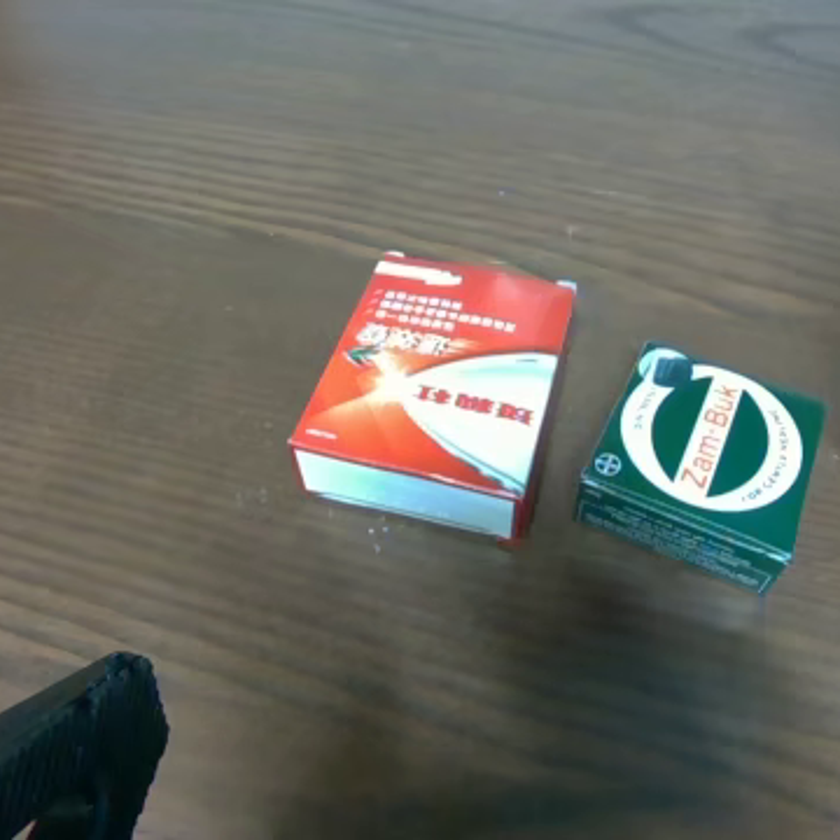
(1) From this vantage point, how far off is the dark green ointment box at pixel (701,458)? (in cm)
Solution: 22.7
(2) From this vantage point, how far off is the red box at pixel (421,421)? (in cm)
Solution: 22.7
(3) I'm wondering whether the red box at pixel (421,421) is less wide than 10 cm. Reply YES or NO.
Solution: YES
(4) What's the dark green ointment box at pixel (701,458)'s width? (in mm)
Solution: 61
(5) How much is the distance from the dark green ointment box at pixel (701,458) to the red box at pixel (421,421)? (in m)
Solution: 0.084
